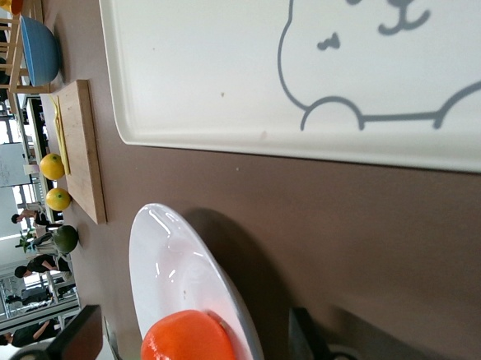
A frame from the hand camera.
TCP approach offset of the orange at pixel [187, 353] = 3.4 centimetres
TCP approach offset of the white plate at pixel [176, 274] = 11.6 centimetres
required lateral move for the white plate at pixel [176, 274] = left
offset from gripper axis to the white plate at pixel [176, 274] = left 2.6 centimetres; down 2.1 centimetres
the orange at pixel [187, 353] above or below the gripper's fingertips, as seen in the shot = below
